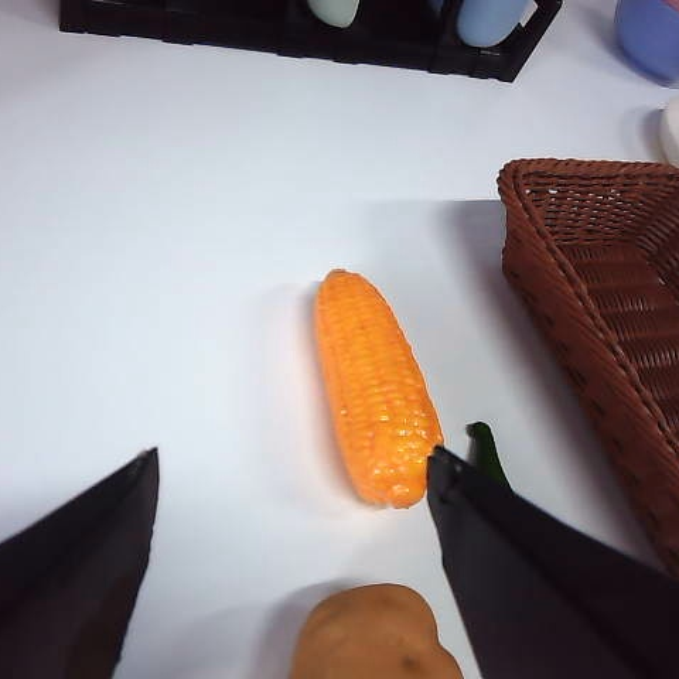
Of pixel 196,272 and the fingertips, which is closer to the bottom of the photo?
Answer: The fingertips.
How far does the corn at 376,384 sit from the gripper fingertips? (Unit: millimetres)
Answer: 177 mm.
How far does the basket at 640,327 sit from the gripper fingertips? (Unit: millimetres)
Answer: 378 mm.
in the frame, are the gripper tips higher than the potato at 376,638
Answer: Yes.
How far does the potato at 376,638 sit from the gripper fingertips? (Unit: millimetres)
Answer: 132 mm.
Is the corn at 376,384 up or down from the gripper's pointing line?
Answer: Down.
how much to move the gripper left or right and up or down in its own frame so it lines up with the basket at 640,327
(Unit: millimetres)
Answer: 230 mm to the right, then 71 mm down.
